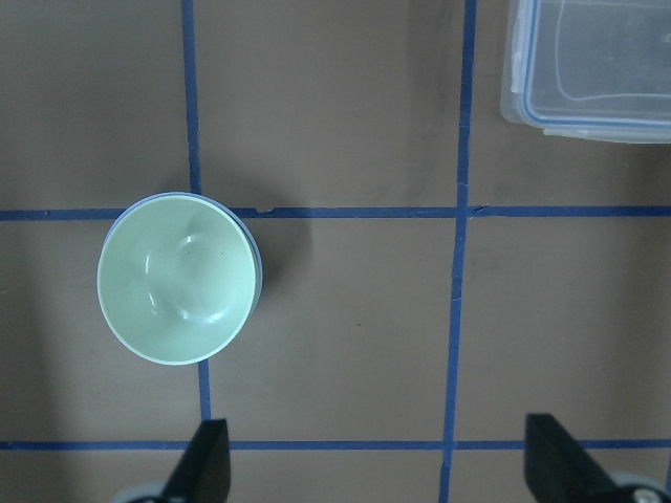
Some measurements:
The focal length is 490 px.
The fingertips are 12 inches off the table.
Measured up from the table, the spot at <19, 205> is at 0 inches.
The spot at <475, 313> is 0 inches above the table.
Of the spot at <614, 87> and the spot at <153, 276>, the spot at <153, 276> is lower.
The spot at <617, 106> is 3 inches above the table.
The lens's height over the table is 18 inches.
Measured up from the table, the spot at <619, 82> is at 3 inches.
